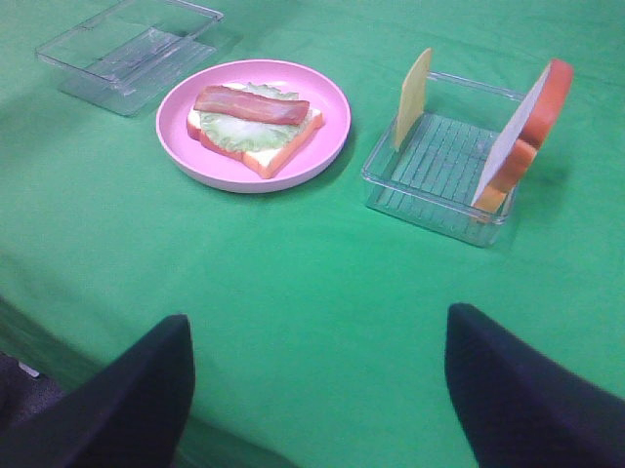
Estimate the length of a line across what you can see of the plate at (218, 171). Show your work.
True size ≈ 20.1 cm
Edges: (156, 126), (349, 126)
Apparent size = 349 - 156 = 193 px
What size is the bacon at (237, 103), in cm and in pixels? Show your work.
True size ≈ 12.0 cm
Edges: (197, 96), (305, 115)
Apparent size = sqrt((305 - 197)^2 + (115 - 96)^2) = 110 px
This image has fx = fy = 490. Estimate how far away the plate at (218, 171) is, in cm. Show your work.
Distance from the camera = focal length * true size / apparent size = 490 * 20.1 / 193 = 51.0 cm
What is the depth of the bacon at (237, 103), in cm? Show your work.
Distance from the camera = focal length * true size / apparent size = 490 * 12.0 / 110 = 53.5 cm
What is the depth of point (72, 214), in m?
0.46
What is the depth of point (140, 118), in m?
0.56
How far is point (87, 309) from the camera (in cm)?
40.2
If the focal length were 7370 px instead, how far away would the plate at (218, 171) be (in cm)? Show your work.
Distance from the camera = focal length * true size / apparent size = 7370 * 20.1 / 193 = 767.5 cm
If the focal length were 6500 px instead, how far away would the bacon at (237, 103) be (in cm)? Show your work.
Distance from the camera = focal length * true size / apparent size = 6500 * 12.0 / 110 = 709.1 cm
